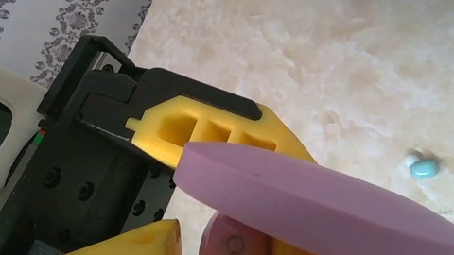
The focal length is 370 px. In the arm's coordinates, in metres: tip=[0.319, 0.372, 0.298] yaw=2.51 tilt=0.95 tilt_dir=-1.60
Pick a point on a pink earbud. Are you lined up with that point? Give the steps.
Pink earbud: pixel (234, 254)
Spot straight below the gripper: (229, 237)
Gap right in the picture ≈ 0.001 m
Gap up in the picture ≈ -0.004 m
Picture right, in the arm's axes = (cos(yaw), sin(yaw)) = (cos(2.51), sin(2.51)) = (-0.807, 0.590)
Picture up, in the arm's axes = (-sin(yaw), cos(yaw)) = (-0.590, -0.807)
Move = gap right × picture right + gap up × picture up = 0.001 × (-0.807, 0.590) + (-0.004) × (-0.590, -0.807) = (0.002, 0.004) m
New position = tip + move = (0.319, 0.372) + (0.002, 0.004) = (0.321, 0.376) m
Length of the move = √(0.002² + 0.004²) = 0.004 m
Lined up (within 0.02 m)? 0.004 < 0.02, so yes
